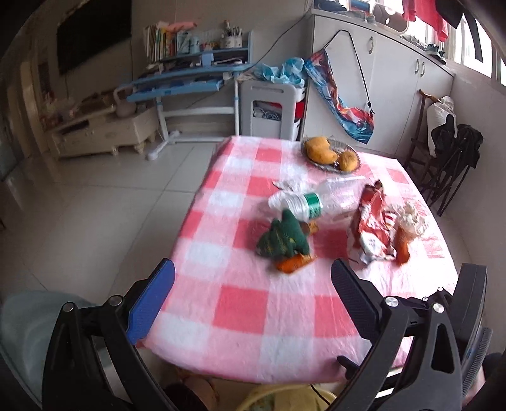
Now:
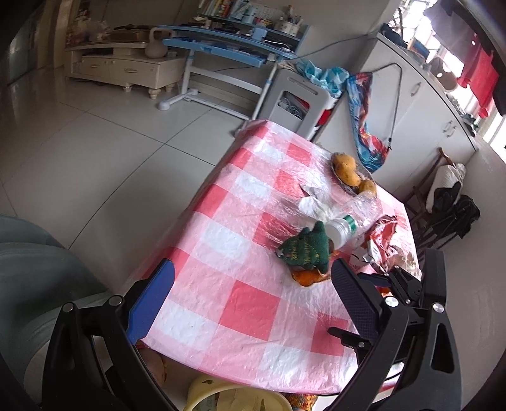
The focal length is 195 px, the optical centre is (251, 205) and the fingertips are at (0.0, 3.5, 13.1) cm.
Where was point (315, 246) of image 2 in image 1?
[287, 232]
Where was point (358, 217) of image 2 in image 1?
[336, 191]
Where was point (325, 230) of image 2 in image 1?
[294, 215]
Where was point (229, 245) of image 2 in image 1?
[211, 256]
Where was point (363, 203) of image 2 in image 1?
[344, 175]
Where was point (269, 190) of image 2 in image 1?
[242, 198]
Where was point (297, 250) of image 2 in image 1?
[271, 242]
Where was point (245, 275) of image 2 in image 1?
[230, 278]
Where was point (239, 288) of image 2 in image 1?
[226, 291]
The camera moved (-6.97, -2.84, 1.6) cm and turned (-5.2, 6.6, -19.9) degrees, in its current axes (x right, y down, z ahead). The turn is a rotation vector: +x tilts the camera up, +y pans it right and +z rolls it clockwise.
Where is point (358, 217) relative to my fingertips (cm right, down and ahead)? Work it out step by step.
Same point in image 1: (336, 191)
Lens distortion: too large to triangulate
Depth: about 25.8 cm
Right of the camera: about 15.8 cm
Down from the camera: about 1.9 cm
From the fingertips = (right, down, depth) - fingertips = (15.8, 1.9, 25.8) - (0.0, 3.5, 13.1) = (15.8, -1.6, 12.7) cm
Between the fingers? no
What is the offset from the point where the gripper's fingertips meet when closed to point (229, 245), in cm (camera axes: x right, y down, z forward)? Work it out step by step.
Same point in image 1: (211, 256)
Lens distortion: small
Without the rotation = (211, 256) rotated by (5.2, -6.6, 19.9) degrees = (176, 219)
Parallax in x = 176 - 229 = -53 px
Pixels from centre = 176 - 251 = -75 px
Depth = (focal length * move right - pixels from centre * move ahead) / parallax = (195 * (-6.97) - (-75) * 1.6) / (-53) = (-1359.15 - (-120)) / (-53) = -1239.15 / (-53) = 23.4 cm
Right of the camera = (x - centre x) * depth / focal length = (229 - 251) * 23.4 / 195 = -2.6 cm
Down from the camera = (y - centre y) * depth / focal length = (245 - 205) * 23.4 / 195 = 4.8 cm
From the fingertips = (right, down, depth) - fingertips = (-2.6, 4.8, 23.4) - (0.0, 3.5, 13.1) = (-2.6, 1.3, 10.3) cm
Between the fingers? no
